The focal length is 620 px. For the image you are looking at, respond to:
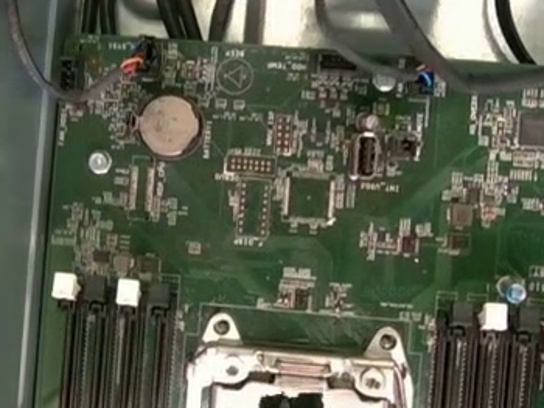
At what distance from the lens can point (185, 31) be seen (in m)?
0.219

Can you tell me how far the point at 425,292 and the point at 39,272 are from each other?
131 mm

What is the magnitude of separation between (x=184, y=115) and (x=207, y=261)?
0.164 ft

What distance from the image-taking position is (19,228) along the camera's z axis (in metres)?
0.195

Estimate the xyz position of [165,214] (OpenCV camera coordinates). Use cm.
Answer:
(-3.6, 0.4, 21.0)

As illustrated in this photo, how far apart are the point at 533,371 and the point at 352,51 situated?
4.75 inches

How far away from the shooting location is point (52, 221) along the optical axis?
21.1cm

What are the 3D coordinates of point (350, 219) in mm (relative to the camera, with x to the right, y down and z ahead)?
(26, 5, 210)

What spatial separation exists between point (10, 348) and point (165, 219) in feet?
0.209

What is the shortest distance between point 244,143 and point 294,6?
5.5 centimetres

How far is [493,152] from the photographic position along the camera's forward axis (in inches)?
8.20

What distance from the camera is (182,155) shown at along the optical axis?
8.21 inches

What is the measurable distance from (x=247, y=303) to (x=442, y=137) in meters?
0.086

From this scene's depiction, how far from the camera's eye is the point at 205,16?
0.223 meters

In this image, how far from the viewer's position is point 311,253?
0.690 ft

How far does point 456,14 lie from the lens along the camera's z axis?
219 millimetres

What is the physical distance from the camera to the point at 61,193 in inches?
8.29

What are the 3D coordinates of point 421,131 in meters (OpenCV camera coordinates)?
(0.051, -0.025, 0.209)
